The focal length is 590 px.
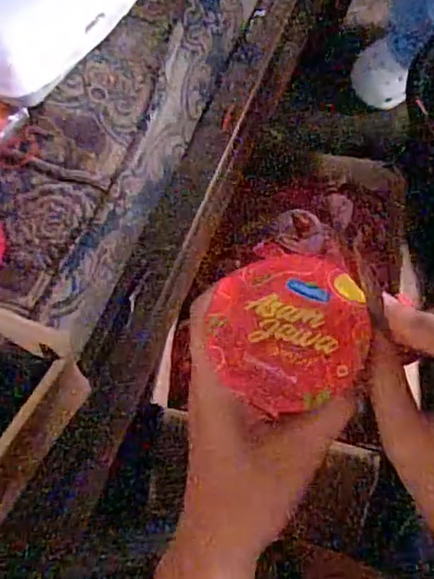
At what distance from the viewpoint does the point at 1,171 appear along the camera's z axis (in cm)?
46.7

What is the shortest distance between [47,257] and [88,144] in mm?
101

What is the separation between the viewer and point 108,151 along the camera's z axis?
18.63 inches

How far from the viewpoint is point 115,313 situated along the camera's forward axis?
47.7cm

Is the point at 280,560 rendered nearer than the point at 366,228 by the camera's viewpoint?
Yes

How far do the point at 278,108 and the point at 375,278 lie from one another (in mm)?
232

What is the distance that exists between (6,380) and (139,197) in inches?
7.15

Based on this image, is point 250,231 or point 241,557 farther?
point 250,231

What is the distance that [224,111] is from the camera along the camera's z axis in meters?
0.545

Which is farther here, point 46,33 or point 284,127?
point 284,127

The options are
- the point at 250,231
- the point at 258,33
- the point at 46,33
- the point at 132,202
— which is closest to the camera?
the point at 46,33

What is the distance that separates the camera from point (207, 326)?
0.272m

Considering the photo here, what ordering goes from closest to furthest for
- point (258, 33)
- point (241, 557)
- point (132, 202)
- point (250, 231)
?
point (241, 557) < point (132, 202) < point (258, 33) < point (250, 231)

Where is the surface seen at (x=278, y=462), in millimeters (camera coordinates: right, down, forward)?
(27, 74, 263)

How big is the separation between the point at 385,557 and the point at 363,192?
1.663 ft

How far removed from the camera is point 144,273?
49.0 cm

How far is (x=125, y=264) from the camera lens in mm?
482

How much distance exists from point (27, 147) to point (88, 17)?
4.50 inches

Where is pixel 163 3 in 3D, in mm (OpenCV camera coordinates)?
(-49, -261, 516)

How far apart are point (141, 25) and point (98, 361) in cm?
29.5

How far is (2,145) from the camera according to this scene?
0.472m

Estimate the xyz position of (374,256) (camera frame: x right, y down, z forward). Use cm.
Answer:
(18.7, -4.0, 69.0)

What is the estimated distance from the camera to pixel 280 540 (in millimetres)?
268
